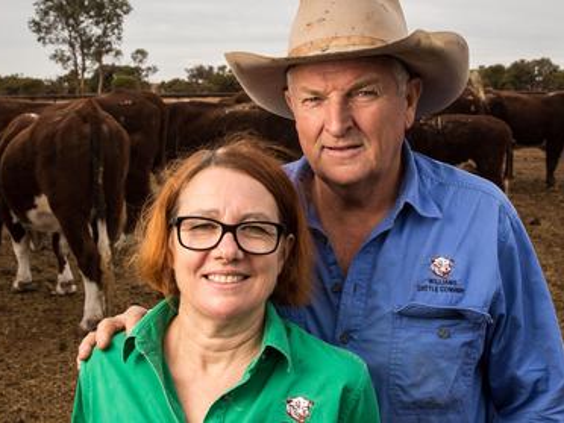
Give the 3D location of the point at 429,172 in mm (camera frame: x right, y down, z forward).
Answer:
(364, -97, 2118)

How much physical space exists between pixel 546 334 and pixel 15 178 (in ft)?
16.5

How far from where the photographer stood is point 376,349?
1934 mm

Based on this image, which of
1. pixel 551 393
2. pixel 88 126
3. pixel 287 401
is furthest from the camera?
pixel 88 126

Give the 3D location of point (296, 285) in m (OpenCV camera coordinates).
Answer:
(0.03, 0.16, 1.86)

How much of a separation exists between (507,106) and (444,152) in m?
3.77

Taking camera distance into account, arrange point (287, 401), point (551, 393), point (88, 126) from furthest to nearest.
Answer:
point (88, 126), point (551, 393), point (287, 401)

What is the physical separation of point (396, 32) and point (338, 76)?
0.69ft

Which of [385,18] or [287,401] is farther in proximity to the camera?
[385,18]

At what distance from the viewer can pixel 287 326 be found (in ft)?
5.85

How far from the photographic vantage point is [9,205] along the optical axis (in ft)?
21.5

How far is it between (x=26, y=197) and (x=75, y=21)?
3385 centimetres

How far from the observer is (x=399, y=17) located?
213 centimetres

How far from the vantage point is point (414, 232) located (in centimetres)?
201

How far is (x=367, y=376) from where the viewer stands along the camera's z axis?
5.64ft

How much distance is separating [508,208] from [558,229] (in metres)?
7.98

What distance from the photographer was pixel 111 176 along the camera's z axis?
20.4 ft

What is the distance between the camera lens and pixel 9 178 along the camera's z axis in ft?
20.7

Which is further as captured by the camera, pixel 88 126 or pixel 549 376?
pixel 88 126

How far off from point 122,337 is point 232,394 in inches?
11.8

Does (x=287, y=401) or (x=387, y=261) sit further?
(x=387, y=261)

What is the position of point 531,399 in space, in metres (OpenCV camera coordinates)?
(0.58, 0.44, 2.00)

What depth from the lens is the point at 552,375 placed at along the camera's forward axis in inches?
78.0
